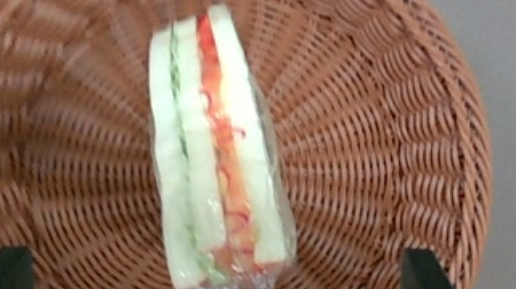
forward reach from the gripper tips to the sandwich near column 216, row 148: 100 millimetres
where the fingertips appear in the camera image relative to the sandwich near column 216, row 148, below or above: below
